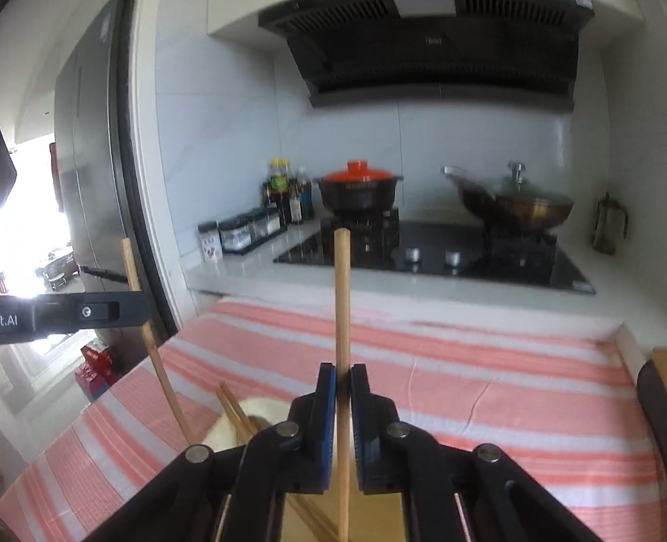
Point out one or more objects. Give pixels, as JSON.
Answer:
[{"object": "holder", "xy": [380, 536]}, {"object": "paler chopstick", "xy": [342, 298]}]

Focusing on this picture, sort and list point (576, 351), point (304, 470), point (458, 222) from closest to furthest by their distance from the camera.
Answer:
1. point (304, 470)
2. point (576, 351)
3. point (458, 222)

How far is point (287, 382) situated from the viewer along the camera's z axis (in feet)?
1.33

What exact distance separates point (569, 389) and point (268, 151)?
3.755 feet

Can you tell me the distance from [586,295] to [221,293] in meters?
0.84

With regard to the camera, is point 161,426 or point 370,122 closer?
point 161,426

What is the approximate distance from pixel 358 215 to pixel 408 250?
0.662 ft

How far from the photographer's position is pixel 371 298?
0.53m

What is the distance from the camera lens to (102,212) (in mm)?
760

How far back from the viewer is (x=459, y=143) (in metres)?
0.86

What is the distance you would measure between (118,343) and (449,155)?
5.376 ft

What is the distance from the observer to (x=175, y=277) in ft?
2.36

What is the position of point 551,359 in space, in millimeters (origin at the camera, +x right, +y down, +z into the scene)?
(354, 137, 365)

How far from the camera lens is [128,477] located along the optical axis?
23.3 cm

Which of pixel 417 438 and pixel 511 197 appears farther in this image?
pixel 511 197

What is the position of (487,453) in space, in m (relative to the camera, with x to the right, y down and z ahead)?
(0.042, 0.049, 0.060)

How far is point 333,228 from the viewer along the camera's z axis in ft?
2.61

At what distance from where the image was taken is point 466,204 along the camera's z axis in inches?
26.36
